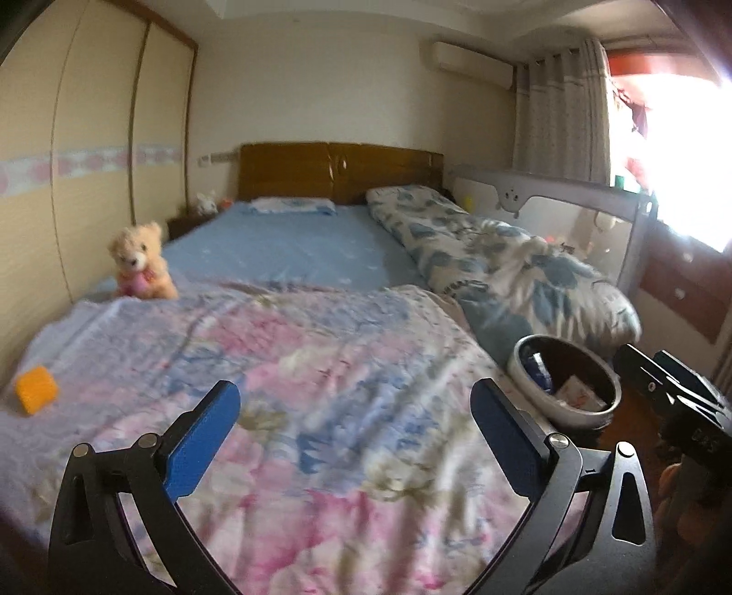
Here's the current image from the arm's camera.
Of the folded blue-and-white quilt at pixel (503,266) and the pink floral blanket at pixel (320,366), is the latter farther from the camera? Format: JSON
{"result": false}
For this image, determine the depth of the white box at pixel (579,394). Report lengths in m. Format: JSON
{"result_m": 0.305}
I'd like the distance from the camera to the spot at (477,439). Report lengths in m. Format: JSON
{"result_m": 0.248}
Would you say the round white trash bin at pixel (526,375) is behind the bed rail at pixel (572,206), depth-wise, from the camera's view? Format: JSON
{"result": false}
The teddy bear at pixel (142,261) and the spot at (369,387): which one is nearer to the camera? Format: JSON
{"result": "spot at (369,387)"}
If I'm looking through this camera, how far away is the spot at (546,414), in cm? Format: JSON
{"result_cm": 27.1}
